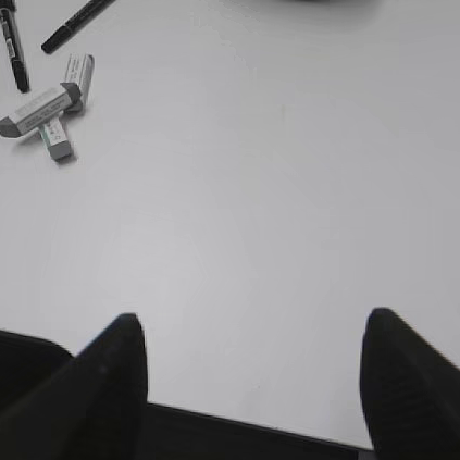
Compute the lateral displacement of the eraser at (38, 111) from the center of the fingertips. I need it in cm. left: 15.3 cm
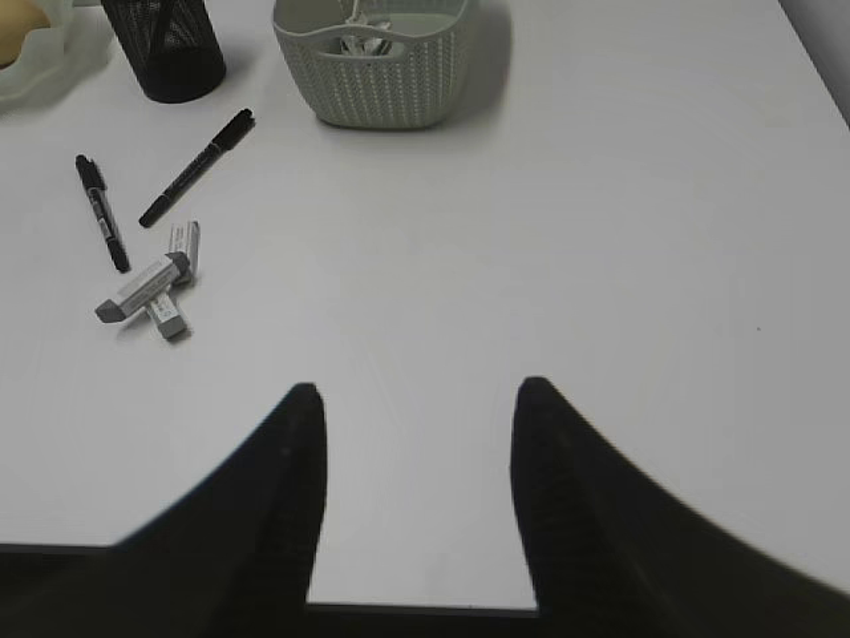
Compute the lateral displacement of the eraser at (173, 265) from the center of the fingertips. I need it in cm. left: 15.9 cm
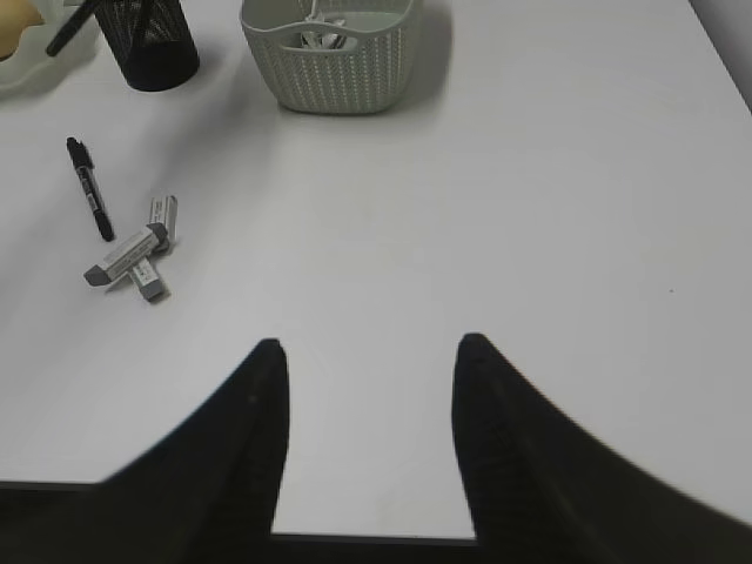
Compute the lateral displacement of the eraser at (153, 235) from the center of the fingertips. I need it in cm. left: 15.9 cm
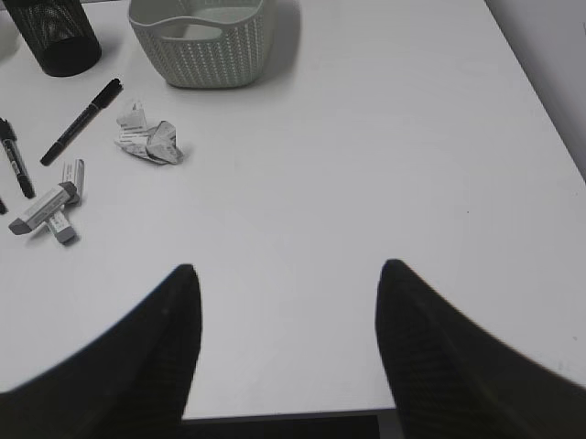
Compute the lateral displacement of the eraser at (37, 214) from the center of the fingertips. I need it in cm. left: 22.3 cm
